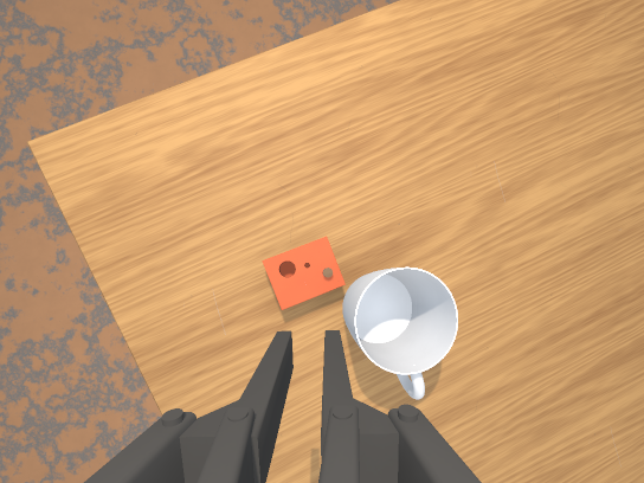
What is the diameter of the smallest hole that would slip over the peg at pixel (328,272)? 1 centimetre
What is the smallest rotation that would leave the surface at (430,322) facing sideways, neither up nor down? 2 degrees
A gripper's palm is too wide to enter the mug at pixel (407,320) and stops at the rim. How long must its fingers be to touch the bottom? 9 centimetres
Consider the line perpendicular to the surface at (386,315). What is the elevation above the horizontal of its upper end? 90 degrees
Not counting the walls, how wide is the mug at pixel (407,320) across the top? 8 centimetres
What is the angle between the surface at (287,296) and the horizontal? 0 degrees
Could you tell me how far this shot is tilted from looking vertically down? 8 degrees
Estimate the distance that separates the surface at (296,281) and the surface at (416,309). 13 centimetres
